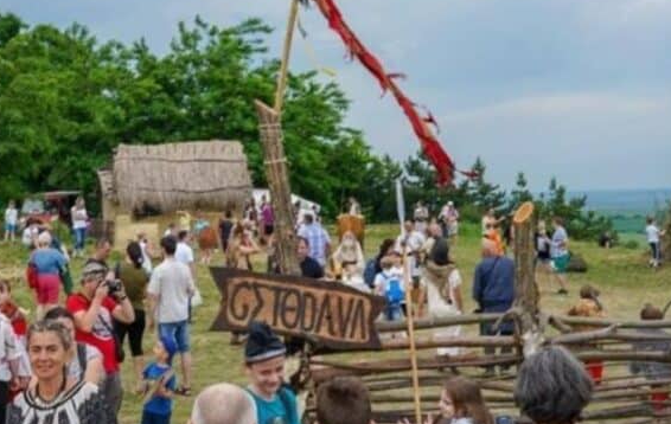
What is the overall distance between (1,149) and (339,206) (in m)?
14.1

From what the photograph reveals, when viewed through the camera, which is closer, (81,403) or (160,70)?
(81,403)

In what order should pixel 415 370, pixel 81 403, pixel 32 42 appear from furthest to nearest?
pixel 32 42 → pixel 415 370 → pixel 81 403

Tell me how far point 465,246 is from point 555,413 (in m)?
28.3

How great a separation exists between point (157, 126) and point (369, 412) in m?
38.5

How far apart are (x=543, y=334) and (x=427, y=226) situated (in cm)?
1745

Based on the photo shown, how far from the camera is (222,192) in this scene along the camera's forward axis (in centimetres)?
3270

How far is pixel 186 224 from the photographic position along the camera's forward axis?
24.8 metres

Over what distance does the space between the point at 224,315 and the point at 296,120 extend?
37050mm

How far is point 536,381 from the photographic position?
3.18 metres

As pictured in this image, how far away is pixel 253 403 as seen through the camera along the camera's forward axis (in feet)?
9.43

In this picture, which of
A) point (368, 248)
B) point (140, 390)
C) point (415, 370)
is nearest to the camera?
point (415, 370)

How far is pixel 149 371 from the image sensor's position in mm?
8100

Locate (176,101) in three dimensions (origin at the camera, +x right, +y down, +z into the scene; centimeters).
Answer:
(-633, -440, 4133)

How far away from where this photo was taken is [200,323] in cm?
1672

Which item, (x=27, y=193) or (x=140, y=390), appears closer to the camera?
(x=140, y=390)

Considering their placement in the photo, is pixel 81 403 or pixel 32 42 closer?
pixel 81 403

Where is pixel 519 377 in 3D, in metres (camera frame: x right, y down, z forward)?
(0.57, 0.51, 3.27)

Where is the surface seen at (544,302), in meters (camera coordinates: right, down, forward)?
(3.87, 1.69, 19.70)

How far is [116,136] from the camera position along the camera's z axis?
40860mm

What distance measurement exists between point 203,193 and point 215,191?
406mm

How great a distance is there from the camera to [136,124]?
40.9 m

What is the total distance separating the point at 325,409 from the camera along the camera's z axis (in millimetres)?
3216
